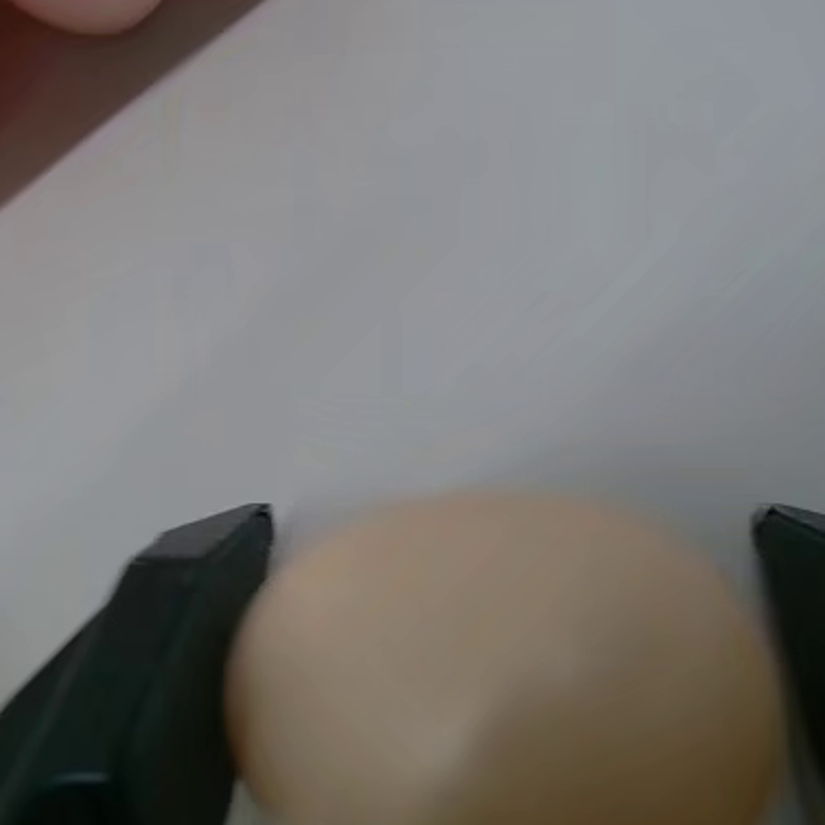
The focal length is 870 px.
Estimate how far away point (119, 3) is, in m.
0.137
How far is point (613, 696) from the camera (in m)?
0.067
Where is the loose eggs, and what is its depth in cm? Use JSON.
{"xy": [500, 707], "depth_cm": 6.6}
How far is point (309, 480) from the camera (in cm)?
10.6
